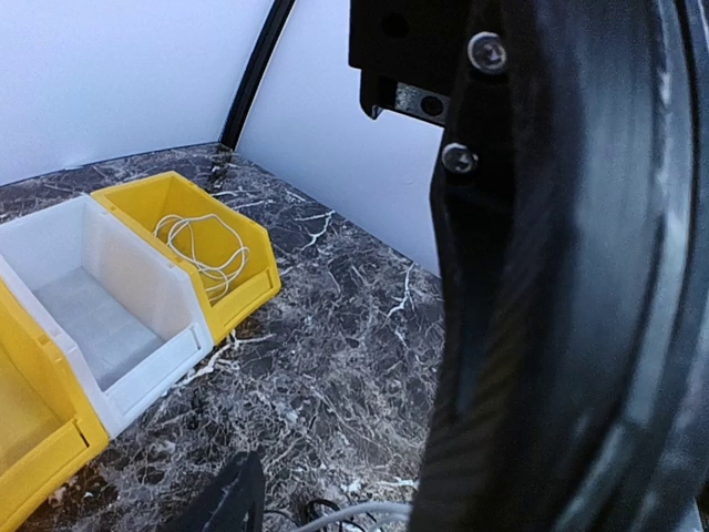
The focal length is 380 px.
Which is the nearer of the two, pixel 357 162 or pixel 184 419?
pixel 184 419

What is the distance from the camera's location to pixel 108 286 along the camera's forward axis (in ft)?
1.03

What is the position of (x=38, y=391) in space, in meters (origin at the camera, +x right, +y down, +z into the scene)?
(-0.224, 0.090, 0.204)

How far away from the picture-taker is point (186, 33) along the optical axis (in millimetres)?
523

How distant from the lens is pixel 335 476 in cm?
27.7

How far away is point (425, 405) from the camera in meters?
0.39

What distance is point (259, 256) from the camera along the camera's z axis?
38.6cm

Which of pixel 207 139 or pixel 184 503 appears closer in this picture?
pixel 184 503

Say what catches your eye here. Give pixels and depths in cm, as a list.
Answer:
- white bin (144, 277): 28.6 cm

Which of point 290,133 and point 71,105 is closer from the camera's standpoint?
point 71,105

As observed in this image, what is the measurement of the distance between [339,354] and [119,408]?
0.24 metres

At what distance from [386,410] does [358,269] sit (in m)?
0.25

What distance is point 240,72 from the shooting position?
71.5 cm

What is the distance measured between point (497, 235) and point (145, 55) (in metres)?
0.63

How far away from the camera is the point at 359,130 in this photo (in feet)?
2.31

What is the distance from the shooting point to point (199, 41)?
1.832ft

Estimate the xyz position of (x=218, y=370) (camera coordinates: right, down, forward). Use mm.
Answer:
(-111, 91, 314)

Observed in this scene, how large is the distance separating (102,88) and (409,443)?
2.029 ft
